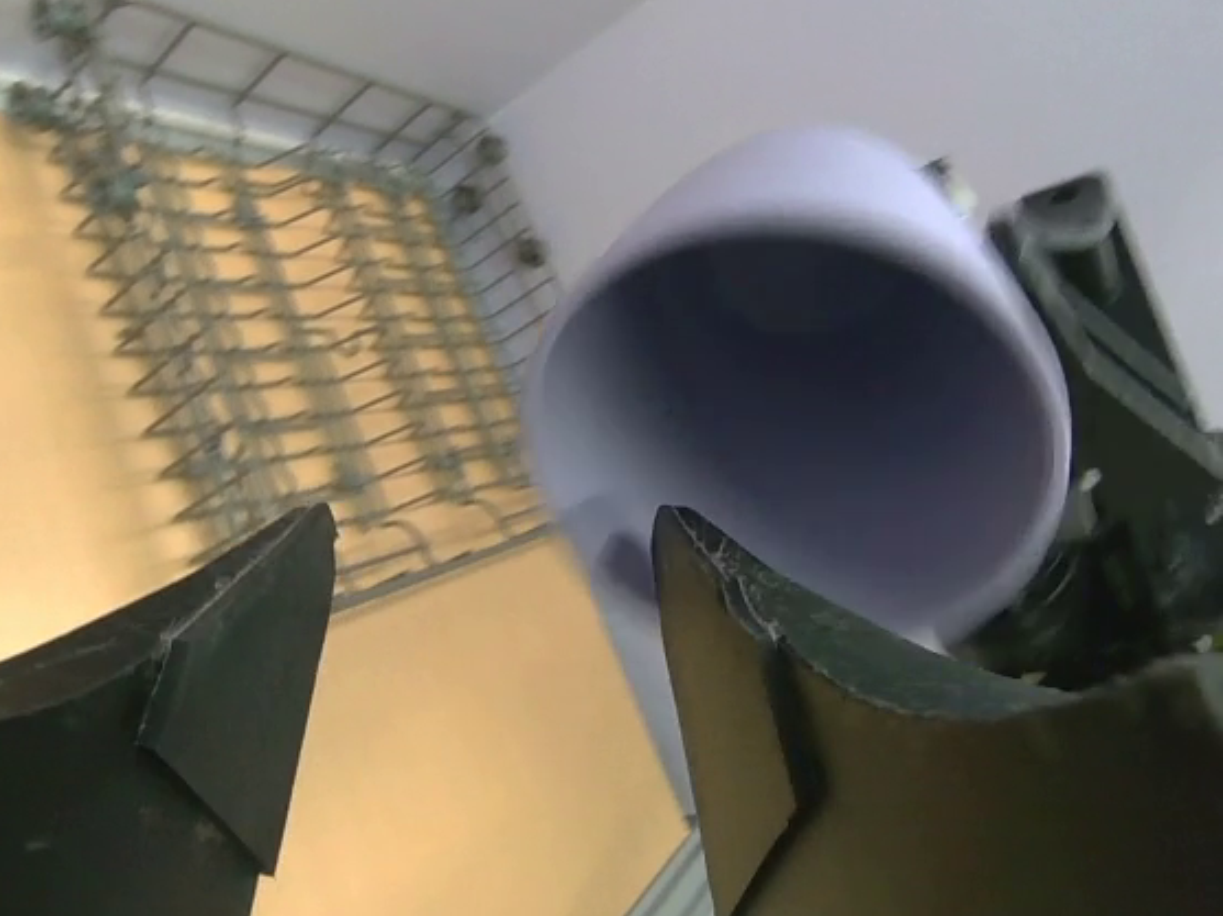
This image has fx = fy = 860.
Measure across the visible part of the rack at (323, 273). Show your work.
Actual span: about 44.8 cm
Edges: (216, 24), (432, 577)
Apparent span = sqrt((432 - 216)^2 + (577 - 24)^2) = 594 px
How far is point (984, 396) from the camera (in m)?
0.149
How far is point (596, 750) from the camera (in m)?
0.772
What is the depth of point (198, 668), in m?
0.092
